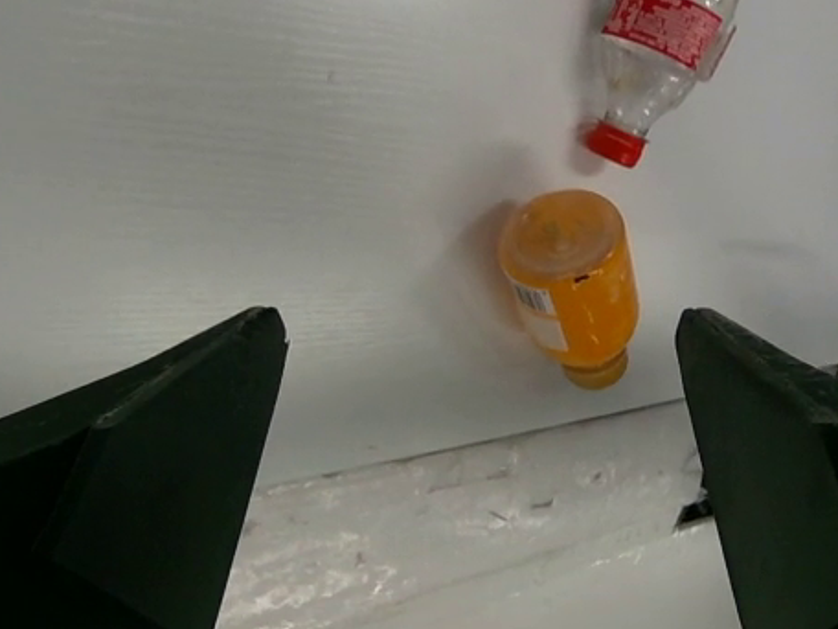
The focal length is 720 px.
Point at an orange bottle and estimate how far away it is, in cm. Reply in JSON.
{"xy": [565, 258], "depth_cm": 33.8}
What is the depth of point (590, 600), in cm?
51.7
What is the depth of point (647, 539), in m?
0.55
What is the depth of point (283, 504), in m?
0.34
